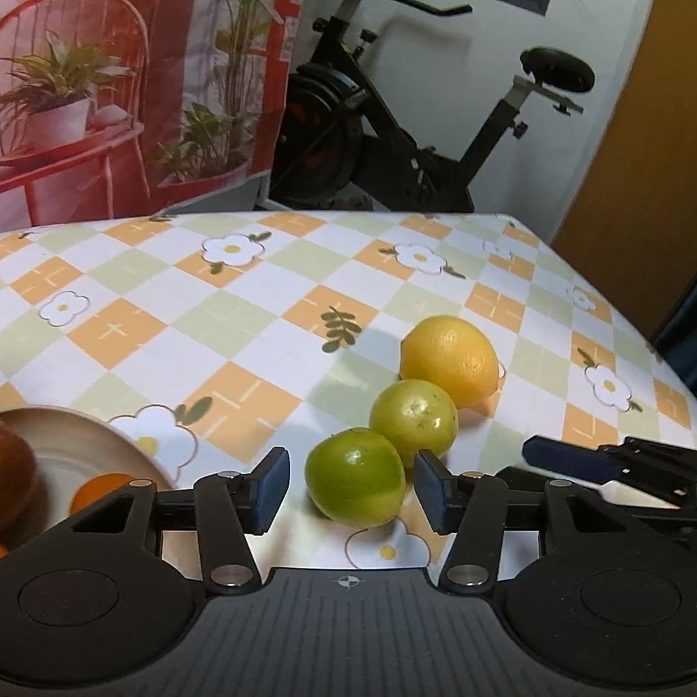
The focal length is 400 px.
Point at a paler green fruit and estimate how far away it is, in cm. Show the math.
Location: (414, 421)
Edge pixels: (387, 387), (446, 452)
Apparent size = sqrt((446 - 387)**2 + (452 - 387)**2) = 88 px
Real size ~ 4.6 cm
Depth = focal length * real size / apparent size = 400 * 4.6 / 88 = 20.9 cm
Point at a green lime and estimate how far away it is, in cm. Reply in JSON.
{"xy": [355, 484], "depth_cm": 16.5}
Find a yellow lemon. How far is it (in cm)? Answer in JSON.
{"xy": [449, 362], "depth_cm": 22.1}
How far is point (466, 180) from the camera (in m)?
1.024
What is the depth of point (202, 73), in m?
0.731
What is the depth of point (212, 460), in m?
0.198
